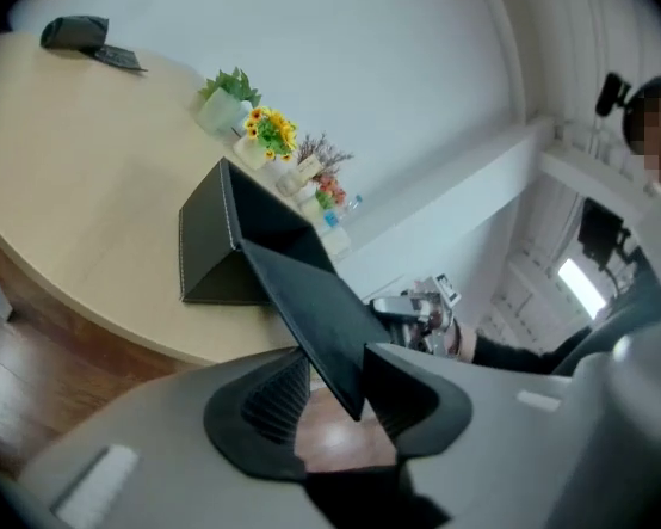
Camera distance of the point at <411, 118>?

about 0.848 meters

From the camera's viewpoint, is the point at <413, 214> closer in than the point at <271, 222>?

nope

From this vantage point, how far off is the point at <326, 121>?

about 0.810 meters

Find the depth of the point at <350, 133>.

about 0.876 meters

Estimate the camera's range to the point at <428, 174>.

about 1.128 meters

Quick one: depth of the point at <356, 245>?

about 1.182 meters

